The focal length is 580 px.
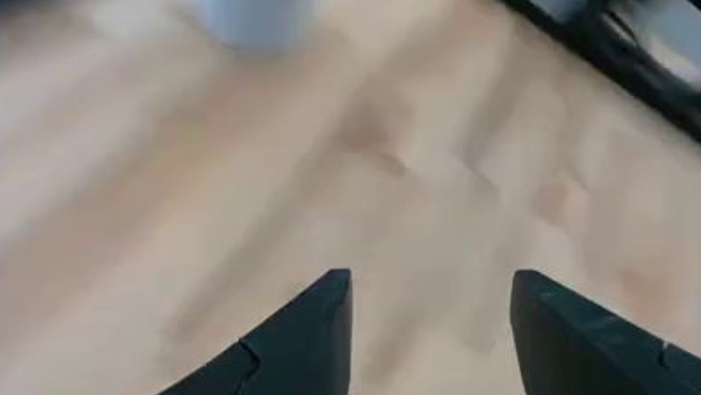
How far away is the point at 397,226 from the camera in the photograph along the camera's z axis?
0.43 m

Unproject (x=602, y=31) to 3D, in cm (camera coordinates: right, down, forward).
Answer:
(29.6, -19.6, 65.8)

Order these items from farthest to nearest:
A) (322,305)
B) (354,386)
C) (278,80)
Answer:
(278,80) → (354,386) → (322,305)

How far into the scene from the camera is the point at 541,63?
0.62m

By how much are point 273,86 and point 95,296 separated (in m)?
0.21

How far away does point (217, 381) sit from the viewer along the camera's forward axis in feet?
0.21

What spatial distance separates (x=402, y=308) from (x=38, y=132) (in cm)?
25.6

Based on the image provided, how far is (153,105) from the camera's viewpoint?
40.5 cm

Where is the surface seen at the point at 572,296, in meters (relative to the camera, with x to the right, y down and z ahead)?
(0.036, 0.016, 0.091)

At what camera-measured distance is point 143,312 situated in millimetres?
327

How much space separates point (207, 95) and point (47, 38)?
0.11 metres

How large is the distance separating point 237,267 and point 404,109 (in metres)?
0.22

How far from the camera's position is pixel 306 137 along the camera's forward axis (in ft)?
1.45

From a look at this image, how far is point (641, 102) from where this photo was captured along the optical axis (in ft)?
2.16

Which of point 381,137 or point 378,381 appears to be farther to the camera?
point 381,137

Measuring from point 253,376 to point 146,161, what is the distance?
339 mm

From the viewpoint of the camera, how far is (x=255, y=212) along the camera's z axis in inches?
15.30

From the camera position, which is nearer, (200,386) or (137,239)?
(200,386)

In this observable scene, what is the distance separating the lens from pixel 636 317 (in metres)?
0.46

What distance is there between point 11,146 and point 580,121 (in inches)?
19.87

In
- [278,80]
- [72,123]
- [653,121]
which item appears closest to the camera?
[72,123]

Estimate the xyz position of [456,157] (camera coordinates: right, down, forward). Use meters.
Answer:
(0.091, -0.034, 0.489)

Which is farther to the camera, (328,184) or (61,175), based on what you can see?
(328,184)
